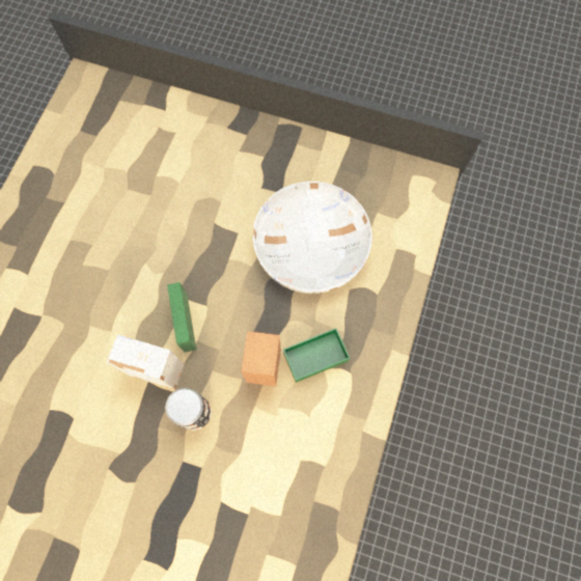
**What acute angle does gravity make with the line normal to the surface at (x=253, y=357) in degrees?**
0 deg.

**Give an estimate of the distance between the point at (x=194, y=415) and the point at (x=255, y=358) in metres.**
0.145 m.

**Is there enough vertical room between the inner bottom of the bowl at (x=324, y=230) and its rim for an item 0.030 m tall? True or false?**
True.

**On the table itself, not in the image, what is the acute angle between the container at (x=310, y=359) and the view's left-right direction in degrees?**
22 deg.

